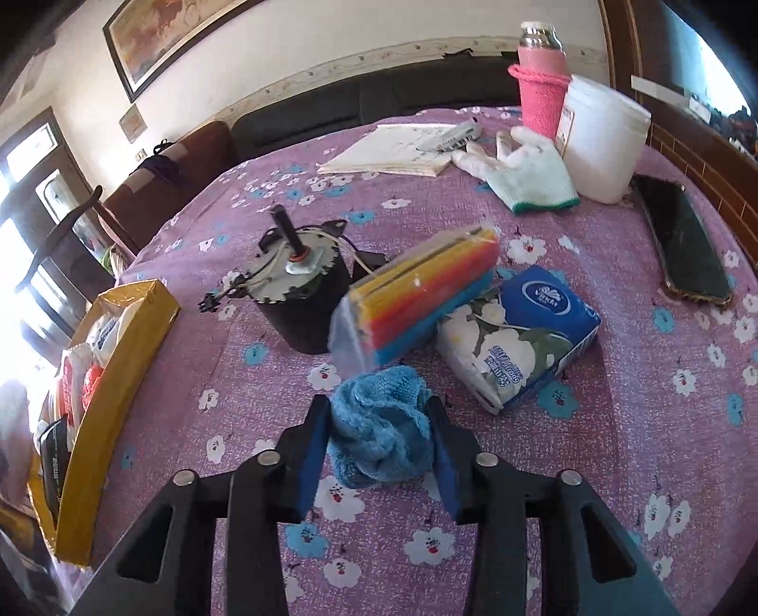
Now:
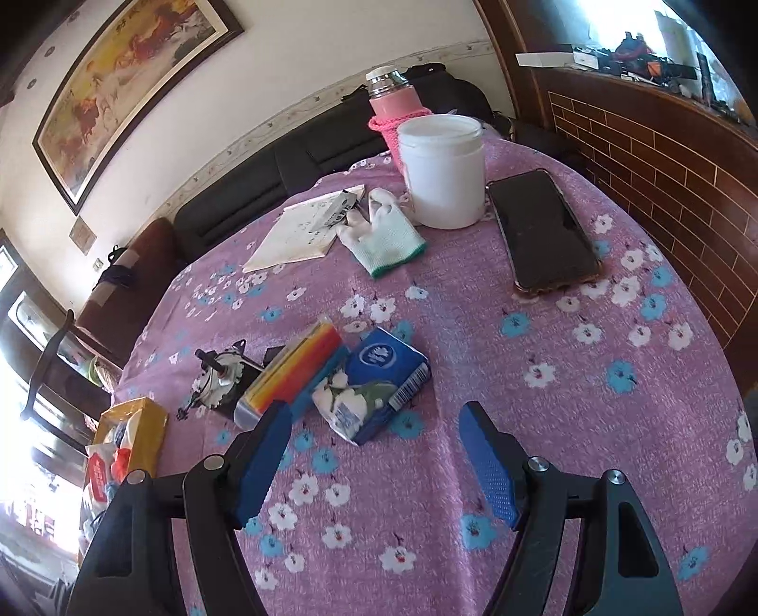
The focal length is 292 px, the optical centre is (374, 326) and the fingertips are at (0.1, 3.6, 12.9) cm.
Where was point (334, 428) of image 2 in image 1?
[477, 380]
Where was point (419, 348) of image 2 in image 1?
[590, 307]
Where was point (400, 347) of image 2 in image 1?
[572, 296]
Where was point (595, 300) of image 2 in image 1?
[721, 326]
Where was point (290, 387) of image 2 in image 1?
[421, 302]
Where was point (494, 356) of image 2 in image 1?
[649, 346]
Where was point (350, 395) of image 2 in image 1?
[511, 339]
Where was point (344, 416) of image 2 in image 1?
[499, 366]
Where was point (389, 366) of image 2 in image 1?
[564, 316]
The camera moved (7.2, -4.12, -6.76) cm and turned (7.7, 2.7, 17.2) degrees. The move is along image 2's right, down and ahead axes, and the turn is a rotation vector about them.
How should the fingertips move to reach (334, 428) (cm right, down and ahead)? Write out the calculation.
Match in image 1: (477, 380)
Lens distortion: small
Without the rotation = (477, 380) rotated by (-7.7, -2.7, -17.2) degrees = (482, 388)
Parallax in x = 482 - 334 = 148 px
Pixels from centre = 482 - 374 = 108 px
Depth = (focal length × move right - pixels from centre × move ahead) / parallax = (292 × 7.2 - 108 × (-6.76)) / 148 = (2102.4 - (-730.08)) / 148 = 2832.48 / 148 = 19.1 cm
Right of the camera ≈ -2.7 cm
Down from the camera ≈ 7.0 cm
Offset = (right, down, depth) - fingertips = (-2.7, 7.0, 19.1) - (0.1, 3.6, 12.9) = (-2.8, 3.4, 6.2) cm
If I closed now, would that point be between the fingertips? no
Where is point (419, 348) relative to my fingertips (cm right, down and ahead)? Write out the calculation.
Match in image 1: (590, 307)
Lens distortion: too large to triangulate
Depth by eye ≈ 21.8 cm
Right of the camera = (x - centre x) × depth / focal length = (419 - 374) × 21.8 / 292 = 3.4 cm
Down from the camera = (y - centre y) × depth / focal length = (348 - 326) × 21.8 / 292 = 1.6 cm
Offset = (right, down, depth) - fingertips = (3.4, 1.6, 21.8) - (0.1, 3.6, 12.9) = (3.3, -2.0, 8.9) cm
If I closed now, would that point be between the fingertips? no
